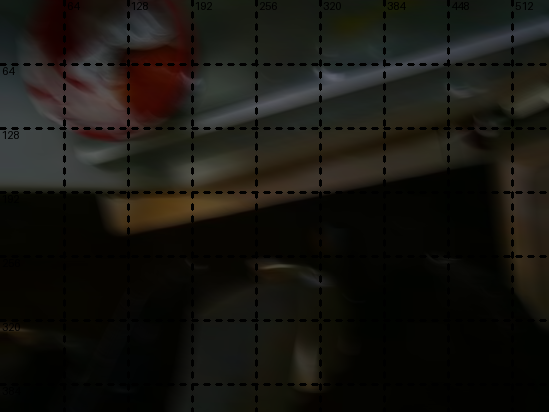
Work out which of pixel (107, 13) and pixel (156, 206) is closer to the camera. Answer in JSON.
{"answer": "pixel (107, 13)"}
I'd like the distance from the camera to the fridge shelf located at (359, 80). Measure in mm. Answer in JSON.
{"answer_mm": 328}
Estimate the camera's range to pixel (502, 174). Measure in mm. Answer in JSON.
{"answer_mm": 544}
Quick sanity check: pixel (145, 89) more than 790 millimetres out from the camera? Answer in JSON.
{"answer": false}
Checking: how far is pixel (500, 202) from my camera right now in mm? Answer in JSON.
{"answer_mm": 565}
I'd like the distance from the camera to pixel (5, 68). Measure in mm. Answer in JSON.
{"answer_mm": 312}
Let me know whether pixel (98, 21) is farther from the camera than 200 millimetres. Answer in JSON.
{"answer": true}
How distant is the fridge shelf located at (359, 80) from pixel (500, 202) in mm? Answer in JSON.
{"answer_mm": 359}
